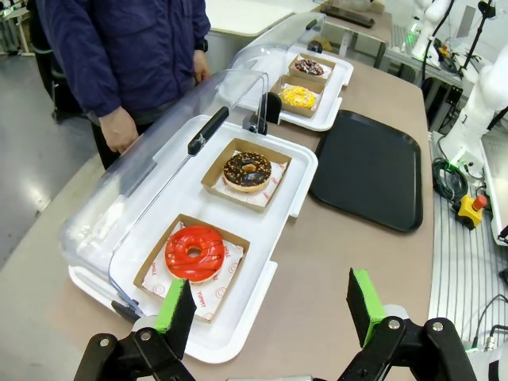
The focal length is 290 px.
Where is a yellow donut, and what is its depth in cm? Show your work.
Pixel: (295, 95)
Edges: (280, 92), (315, 99)
Size in the image = sqrt((315 - 280)^2 + (99 - 92)^2) = 36 px
Actual size ≈ 9.3 cm
Distance from the camera = focal length * actual size / size in the image = 290 * 9.3 / 36 = 74.9 cm
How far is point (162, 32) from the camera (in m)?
0.521
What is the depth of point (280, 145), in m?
0.602
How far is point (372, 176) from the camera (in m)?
0.611
